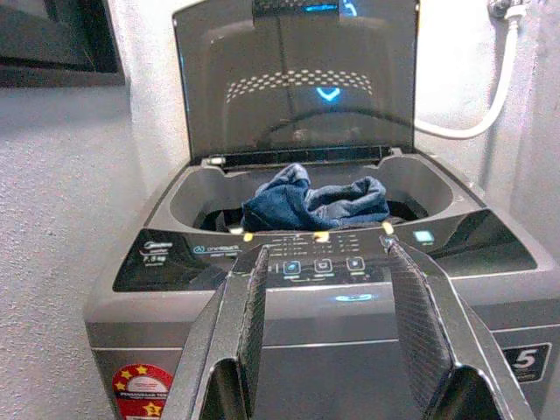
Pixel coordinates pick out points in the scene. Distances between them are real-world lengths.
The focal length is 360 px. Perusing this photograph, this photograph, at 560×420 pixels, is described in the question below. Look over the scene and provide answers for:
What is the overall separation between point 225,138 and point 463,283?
524mm

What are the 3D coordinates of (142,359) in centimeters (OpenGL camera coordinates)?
(-14.8, -15.5, -37.2)

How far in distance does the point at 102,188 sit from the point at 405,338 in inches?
28.31

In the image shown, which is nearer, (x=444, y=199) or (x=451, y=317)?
(x=451, y=317)

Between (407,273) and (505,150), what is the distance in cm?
102.8

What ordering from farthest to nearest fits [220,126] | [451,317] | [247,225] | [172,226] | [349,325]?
1. [220,126]
2. [247,225]
3. [172,226]
4. [349,325]
5. [451,317]

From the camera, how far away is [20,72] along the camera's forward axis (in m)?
0.491

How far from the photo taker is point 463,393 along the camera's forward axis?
0.067m

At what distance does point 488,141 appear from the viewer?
93.6 centimetres

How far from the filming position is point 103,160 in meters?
0.711

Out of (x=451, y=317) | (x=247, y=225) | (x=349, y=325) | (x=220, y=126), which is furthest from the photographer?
(x=220, y=126)

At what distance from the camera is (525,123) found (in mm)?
918

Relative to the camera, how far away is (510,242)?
391 mm

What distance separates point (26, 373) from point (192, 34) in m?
0.589

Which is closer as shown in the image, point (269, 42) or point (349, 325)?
point (349, 325)

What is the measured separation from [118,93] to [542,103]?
1.007 metres

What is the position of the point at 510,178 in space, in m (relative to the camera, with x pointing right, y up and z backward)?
(0.610, 0.083, -0.968)

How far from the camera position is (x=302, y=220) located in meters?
0.494

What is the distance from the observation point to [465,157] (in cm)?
95.1

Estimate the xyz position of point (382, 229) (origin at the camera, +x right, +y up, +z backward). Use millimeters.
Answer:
(115, -23, -420)

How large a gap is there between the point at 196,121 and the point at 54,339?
1.432ft

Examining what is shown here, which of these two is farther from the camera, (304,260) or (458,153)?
(458,153)

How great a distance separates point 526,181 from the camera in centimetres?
94.8
